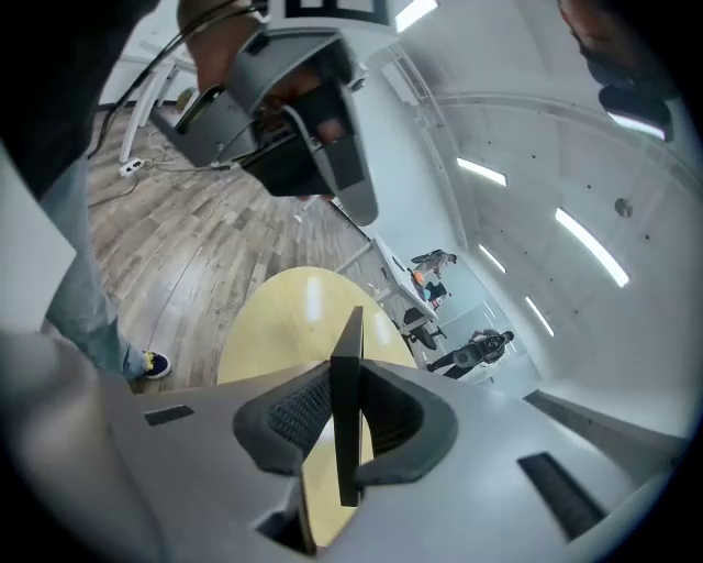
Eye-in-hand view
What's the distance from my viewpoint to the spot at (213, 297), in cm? About 78.0 centimetres.
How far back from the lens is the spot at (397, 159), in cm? About 350.2 centimetres.
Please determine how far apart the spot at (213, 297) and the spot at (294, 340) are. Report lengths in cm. About 86.4 centimetres.
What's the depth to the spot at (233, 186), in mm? About 1402 millimetres.
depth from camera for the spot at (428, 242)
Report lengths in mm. About 5484 millimetres.
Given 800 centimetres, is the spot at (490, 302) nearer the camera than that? Yes.
